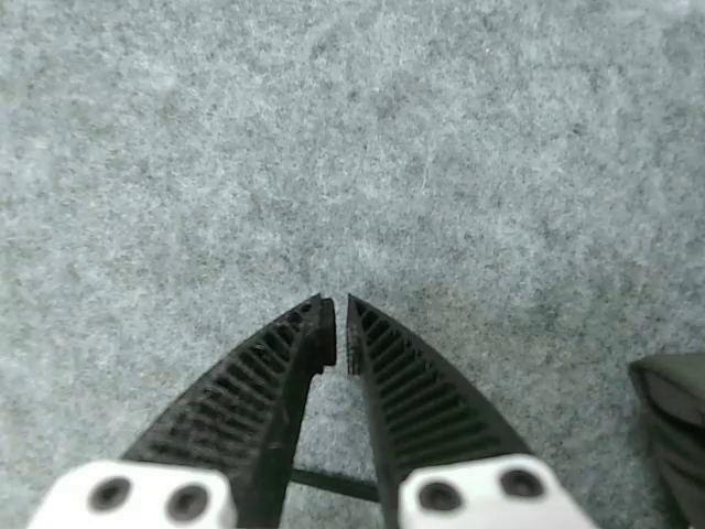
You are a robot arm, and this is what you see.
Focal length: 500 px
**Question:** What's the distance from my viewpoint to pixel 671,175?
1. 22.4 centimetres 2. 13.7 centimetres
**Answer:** 2. 13.7 centimetres

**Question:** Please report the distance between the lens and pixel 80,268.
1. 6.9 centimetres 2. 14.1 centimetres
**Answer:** 2. 14.1 centimetres

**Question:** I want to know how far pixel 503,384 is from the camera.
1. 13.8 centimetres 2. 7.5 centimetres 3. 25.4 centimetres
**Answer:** 1. 13.8 centimetres

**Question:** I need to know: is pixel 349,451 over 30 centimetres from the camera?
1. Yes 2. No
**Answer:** 2. No

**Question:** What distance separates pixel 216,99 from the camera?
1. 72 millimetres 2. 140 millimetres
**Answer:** 2. 140 millimetres

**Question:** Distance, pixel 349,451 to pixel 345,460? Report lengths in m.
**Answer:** 0.003 metres

